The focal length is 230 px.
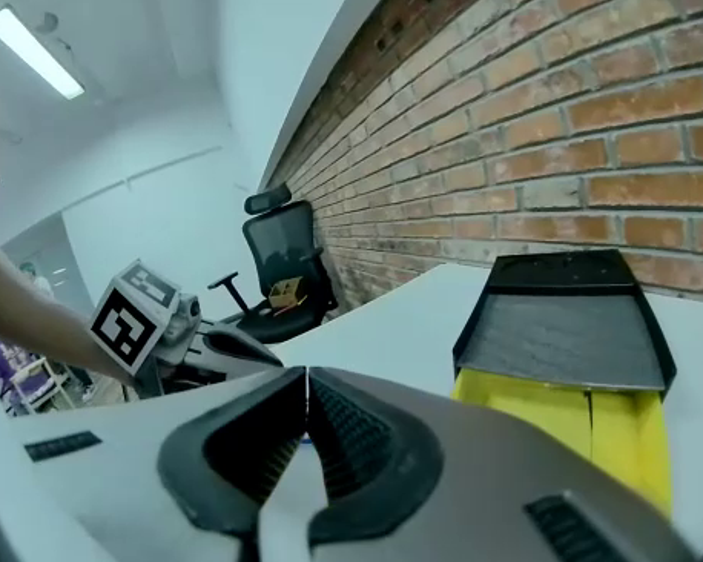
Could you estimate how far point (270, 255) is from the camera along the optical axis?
1.44 meters

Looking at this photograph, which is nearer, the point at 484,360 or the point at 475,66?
the point at 484,360

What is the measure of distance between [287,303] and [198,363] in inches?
45.14

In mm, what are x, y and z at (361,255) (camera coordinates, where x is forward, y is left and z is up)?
(1091, -48, 118)

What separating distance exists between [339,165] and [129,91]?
3.05 m

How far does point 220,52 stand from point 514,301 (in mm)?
2762

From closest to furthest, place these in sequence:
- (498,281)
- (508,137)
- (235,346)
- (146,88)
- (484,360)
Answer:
(484,360), (235,346), (498,281), (508,137), (146,88)

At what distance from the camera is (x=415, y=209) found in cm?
66.7

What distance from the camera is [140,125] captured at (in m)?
1.64

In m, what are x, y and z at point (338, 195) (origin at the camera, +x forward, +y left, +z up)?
(1.046, 0.055, 0.401)

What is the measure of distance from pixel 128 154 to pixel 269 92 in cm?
236.6

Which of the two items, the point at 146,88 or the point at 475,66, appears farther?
the point at 146,88

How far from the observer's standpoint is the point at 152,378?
0.505 ft

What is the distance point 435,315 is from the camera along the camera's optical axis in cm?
43.5

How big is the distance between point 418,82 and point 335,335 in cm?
61.0

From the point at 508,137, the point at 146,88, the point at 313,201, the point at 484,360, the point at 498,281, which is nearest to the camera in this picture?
the point at 484,360

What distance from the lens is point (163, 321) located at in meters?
0.15

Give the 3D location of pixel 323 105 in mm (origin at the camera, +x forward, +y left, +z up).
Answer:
(799, 96, 730)

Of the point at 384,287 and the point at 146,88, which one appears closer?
the point at 384,287

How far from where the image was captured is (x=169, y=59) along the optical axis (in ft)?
4.29

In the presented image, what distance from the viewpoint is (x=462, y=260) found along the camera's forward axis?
1.953 ft

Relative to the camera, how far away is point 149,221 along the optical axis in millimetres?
1944

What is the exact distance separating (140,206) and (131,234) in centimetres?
34.0
